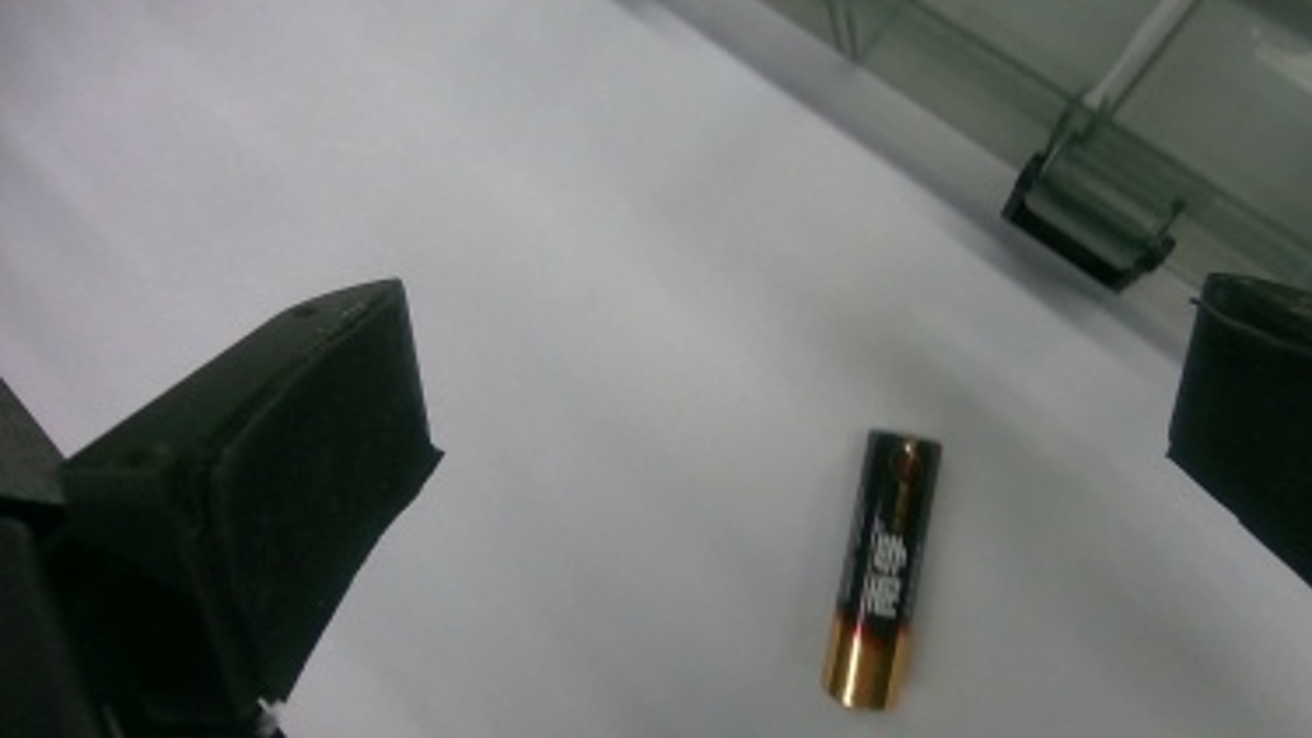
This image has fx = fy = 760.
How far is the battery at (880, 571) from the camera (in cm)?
13.4
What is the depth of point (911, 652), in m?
0.143
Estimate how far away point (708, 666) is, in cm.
14.9
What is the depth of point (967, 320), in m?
0.149
